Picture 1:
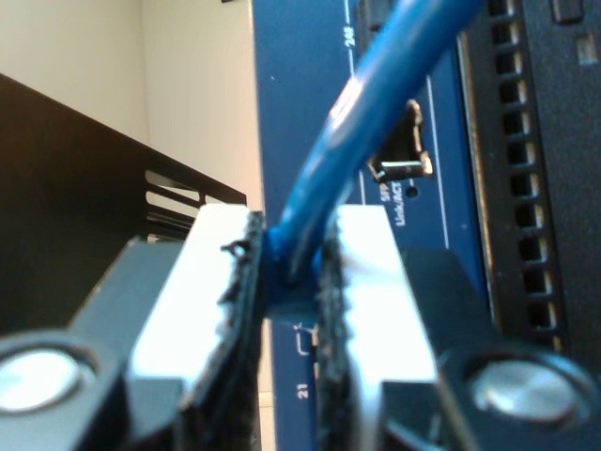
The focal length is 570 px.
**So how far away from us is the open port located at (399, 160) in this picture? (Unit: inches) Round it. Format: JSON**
{"value_in": 5}

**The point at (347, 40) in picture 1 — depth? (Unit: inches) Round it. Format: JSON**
{"value_in": 5}

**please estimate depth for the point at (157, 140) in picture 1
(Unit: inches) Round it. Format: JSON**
{"value_in": 127}

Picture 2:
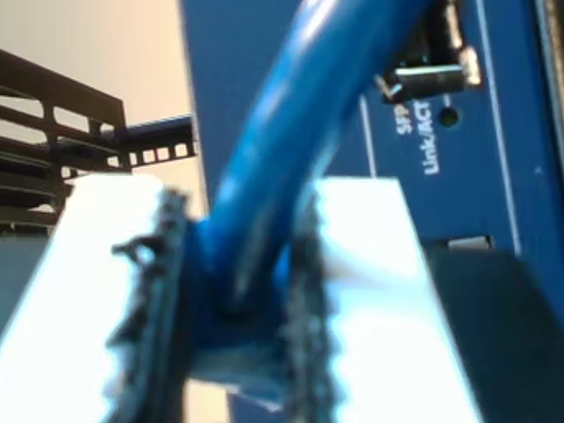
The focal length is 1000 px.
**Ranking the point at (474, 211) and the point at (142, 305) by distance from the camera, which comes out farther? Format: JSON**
{"value": "point at (474, 211)"}

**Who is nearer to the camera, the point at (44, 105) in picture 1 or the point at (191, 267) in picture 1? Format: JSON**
{"value": "point at (191, 267) in picture 1"}

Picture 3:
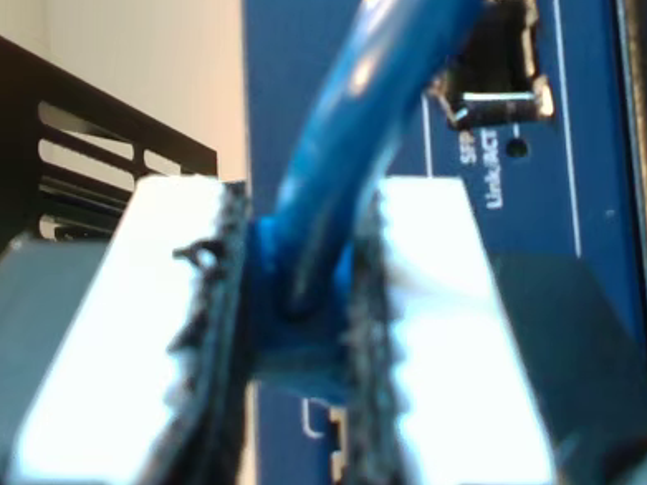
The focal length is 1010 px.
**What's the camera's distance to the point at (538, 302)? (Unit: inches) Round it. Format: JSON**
{"value_in": 3}

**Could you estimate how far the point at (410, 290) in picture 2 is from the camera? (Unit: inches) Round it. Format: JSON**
{"value_in": 3}

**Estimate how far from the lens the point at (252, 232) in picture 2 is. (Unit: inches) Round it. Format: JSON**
{"value_in": 4}

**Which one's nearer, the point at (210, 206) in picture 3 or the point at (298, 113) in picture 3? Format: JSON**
{"value": "point at (210, 206) in picture 3"}

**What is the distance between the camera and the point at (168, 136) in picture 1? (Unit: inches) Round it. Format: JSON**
{"value_in": 125}

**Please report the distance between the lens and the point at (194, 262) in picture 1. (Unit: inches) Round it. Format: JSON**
{"value_in": 3}

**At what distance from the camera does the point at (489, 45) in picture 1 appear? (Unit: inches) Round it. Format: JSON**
{"value_in": 4}

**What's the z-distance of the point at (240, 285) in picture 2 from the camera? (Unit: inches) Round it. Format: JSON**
{"value_in": 4}

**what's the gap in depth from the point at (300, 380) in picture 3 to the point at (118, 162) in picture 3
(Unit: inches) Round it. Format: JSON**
{"value_in": 14}

